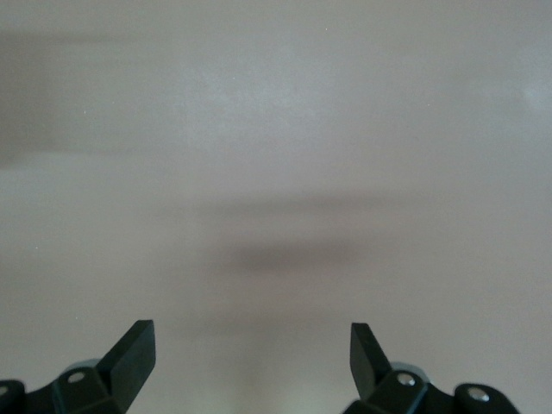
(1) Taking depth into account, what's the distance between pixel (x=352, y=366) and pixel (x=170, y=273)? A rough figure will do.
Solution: 481 millimetres.
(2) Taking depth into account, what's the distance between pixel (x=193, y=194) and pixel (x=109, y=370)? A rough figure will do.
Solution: 451 millimetres.
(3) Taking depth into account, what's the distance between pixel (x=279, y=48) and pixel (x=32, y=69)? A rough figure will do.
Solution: 383 millimetres.
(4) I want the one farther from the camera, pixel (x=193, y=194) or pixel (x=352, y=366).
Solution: Pixel (x=193, y=194).
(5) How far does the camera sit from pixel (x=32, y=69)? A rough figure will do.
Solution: 509 millimetres.
